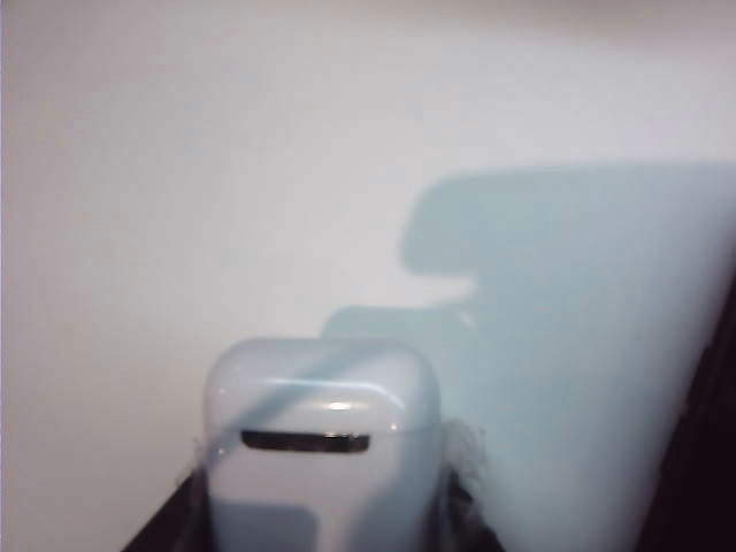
**Say the depth of the spot at pixel 154,33. Roughly is fine. Tell me briefly.**
Approximately 202 mm.

**Tell me the distance from the viewpoint to the spot at pixel 621,413. Roughly is fine. Tell me briefly.**
It's about 108 mm away.

**How long would a straight line from the spot at pixel 47,113 to the spot at pixel 615,204 be? Roughly is fine. Tell me briefly.**
~223 mm

**Which is nearer to us in this shot, the spot at pixel 47,113 or the spot at pixel 61,499? Tell me briefly.**
The spot at pixel 61,499 is nearer the lens.

**what is distance of the spot at pixel 635,329 to the camera
Roughly is fine. Tell me briefly.**
The spot at pixel 635,329 sits about 111 mm away.

**Which object lies further away from the lens, the spot at pixel 39,278 or the spot at pixel 615,204? Tell me briefly.**
The spot at pixel 39,278 is farther.

**Not the pixel distance, the real one: how far is the spot at pixel 621,413 from the spot at pixel 154,33? Roughly is fine. Tell me briefly.**
Approximately 205 mm.

